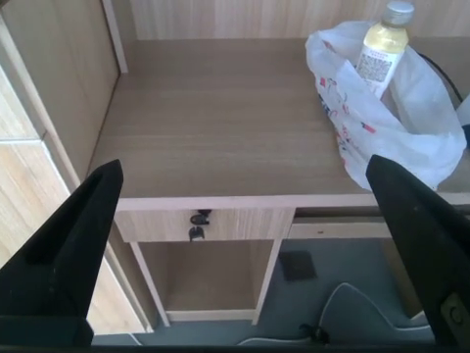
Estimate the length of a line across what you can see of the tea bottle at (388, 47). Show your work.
True size ≈ 6.0 cm
Endpoints: (365, 36), (402, 53)
Apparent size = √((402 - 365)² + (53 - 36)²) = 41 px
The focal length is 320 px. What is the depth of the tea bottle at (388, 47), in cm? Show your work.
Distance = focal length × true size / apparent size = 320 × 6.0 / 41 = 46.8 cm
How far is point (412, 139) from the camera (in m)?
0.380
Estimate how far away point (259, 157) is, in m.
0.503
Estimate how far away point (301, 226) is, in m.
0.543
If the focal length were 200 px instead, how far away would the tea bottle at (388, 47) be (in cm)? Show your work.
Distance = focal length × true size / apparent size = 200 × 6.0 / 41 = 29.3 cm
